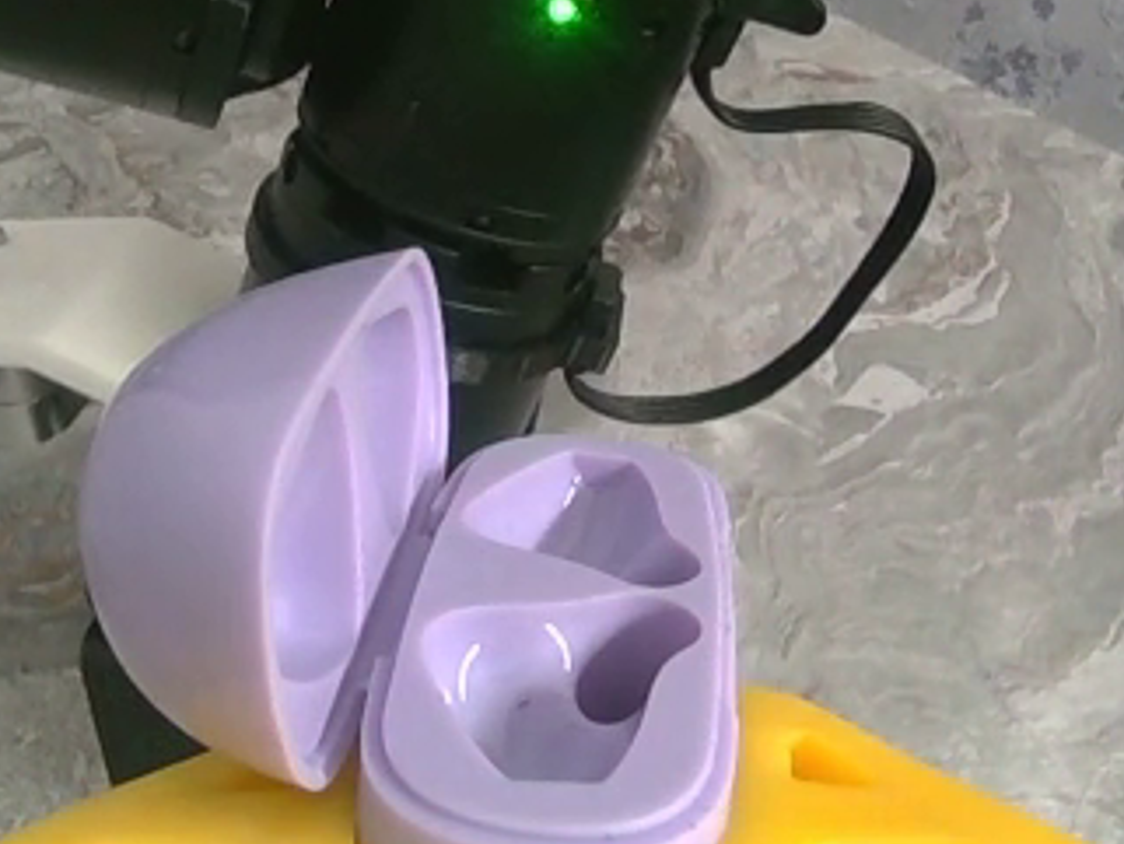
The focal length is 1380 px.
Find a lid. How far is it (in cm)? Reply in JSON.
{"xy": [271, 457], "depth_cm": 7.2}
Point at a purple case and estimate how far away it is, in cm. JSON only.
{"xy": [512, 625], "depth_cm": 7.8}
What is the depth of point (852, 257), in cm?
51.4
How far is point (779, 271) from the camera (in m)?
0.495
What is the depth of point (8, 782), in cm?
29.7
